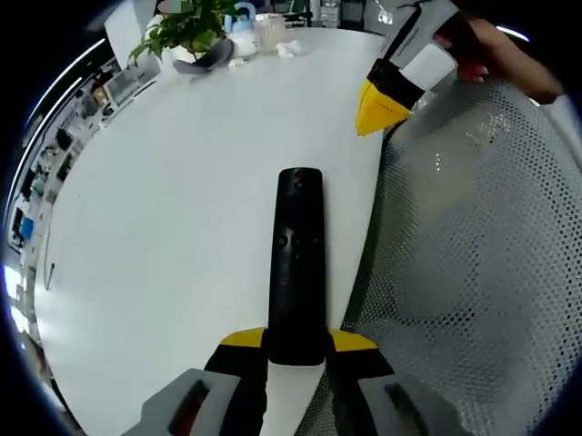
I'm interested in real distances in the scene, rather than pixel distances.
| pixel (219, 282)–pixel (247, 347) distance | 72 mm |
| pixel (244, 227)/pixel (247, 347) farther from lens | Pixel (244, 227) |
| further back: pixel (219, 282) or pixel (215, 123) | Pixel (215, 123) |
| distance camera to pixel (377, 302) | 130 mm |
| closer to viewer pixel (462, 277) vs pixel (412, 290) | Pixel (462, 277) |
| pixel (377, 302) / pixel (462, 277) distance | 67 mm |
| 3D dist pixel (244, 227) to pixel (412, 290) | 144 mm |
